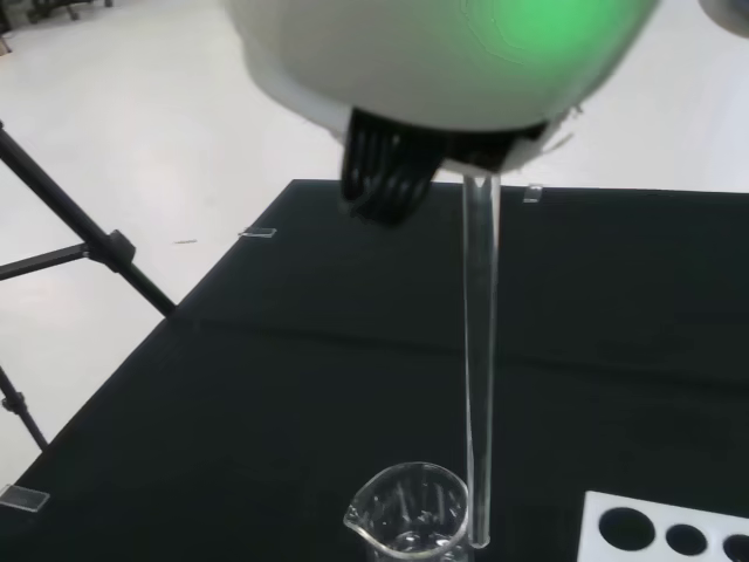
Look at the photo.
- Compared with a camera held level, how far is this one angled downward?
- Approximately 34 deg
